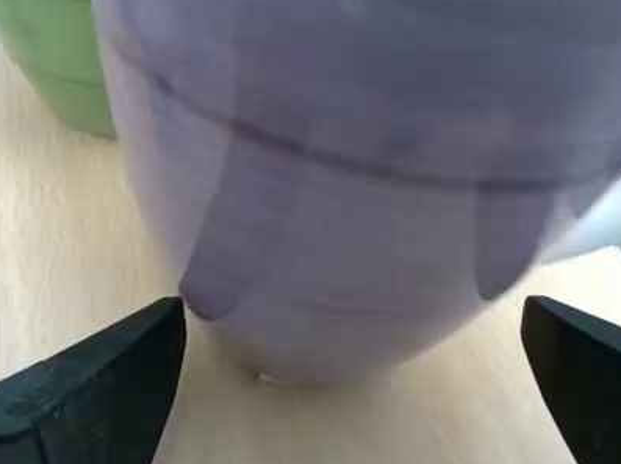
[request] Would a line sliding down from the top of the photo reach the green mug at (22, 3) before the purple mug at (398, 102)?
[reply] yes
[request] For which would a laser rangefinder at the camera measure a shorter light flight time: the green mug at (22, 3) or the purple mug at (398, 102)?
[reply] the purple mug
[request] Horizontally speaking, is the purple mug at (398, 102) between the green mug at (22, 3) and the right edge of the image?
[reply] yes
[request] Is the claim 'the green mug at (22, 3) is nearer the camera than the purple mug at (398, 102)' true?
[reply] no
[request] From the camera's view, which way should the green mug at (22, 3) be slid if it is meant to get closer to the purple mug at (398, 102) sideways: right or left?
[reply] right
